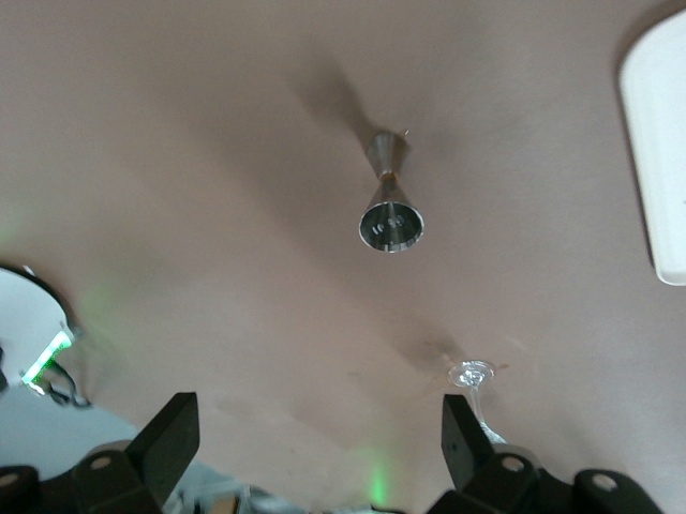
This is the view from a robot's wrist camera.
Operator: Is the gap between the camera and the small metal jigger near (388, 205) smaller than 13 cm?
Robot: No
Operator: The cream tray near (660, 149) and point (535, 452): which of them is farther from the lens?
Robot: point (535, 452)
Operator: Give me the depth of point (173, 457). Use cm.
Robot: 12.9
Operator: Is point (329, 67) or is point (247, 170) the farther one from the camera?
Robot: point (247, 170)
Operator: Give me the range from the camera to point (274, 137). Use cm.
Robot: 38.6
